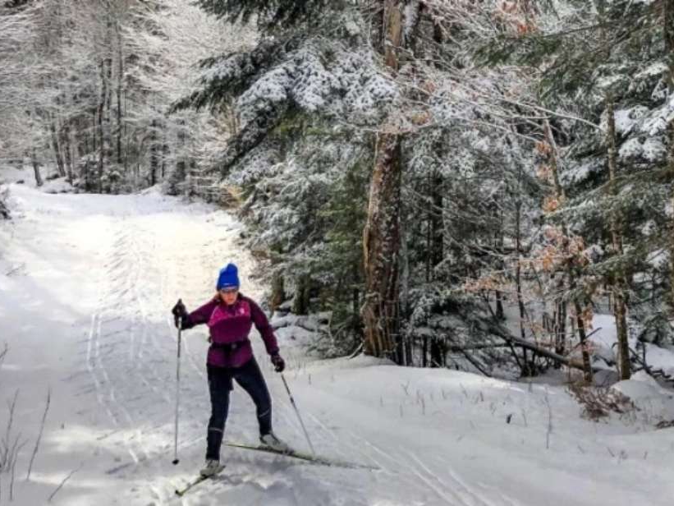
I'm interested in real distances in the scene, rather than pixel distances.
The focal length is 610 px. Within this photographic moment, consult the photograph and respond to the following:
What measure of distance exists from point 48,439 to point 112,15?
41.8 m

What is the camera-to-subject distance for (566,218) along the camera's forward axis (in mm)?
9604

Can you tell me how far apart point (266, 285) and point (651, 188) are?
12.3m

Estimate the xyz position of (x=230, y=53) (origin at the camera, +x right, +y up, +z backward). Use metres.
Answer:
(-1.91, 3.58, -11.16)

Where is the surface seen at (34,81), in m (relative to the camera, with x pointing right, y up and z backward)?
(-10.17, 5.78, -21.37)

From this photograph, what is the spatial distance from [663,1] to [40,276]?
16.7 metres

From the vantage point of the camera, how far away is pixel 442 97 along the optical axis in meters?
9.74

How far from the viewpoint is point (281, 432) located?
691 centimetres

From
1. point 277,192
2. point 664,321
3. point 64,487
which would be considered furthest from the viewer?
point 277,192

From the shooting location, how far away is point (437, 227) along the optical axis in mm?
13269

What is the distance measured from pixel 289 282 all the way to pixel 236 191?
4284 mm

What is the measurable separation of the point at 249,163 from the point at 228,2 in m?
2.84

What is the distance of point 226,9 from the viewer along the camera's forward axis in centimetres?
1110

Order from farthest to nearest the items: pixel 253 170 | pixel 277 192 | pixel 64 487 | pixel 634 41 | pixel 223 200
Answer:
pixel 223 200 → pixel 277 192 → pixel 253 170 → pixel 634 41 → pixel 64 487

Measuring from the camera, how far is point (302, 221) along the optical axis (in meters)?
13.7

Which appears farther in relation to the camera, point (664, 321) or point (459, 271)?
point (459, 271)

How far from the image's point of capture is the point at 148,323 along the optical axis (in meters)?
13.8

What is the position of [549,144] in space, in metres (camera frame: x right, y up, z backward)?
(3.66, 1.86, -10.37)

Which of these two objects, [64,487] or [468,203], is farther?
[468,203]

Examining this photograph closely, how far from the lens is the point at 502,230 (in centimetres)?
1331

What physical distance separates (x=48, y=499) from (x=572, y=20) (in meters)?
11.1

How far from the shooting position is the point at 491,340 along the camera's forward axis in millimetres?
13392
